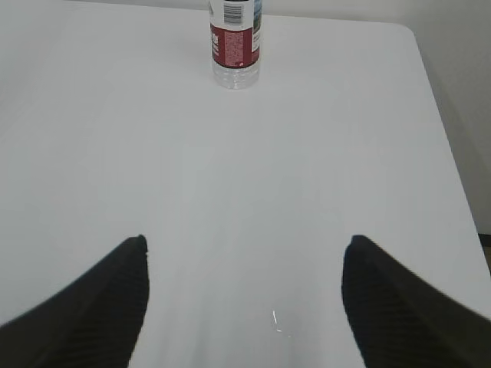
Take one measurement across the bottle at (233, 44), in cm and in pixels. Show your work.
Real size ≈ 6.0 cm
Opposite edges: (211, 44), (259, 44)
Size in pixels = 259 - 211 = 48 px
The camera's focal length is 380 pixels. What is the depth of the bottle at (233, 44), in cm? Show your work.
Depth = focal length · real size / size in pixels = 380 · 6.0 / 48 = 47.5 cm
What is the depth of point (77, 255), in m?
0.355
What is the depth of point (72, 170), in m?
0.416
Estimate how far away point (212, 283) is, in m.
0.342
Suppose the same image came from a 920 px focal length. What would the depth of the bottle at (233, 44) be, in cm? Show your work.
Depth = focal length · real size / size in pixels = 920 · 6.0 / 48 = 115.0 cm
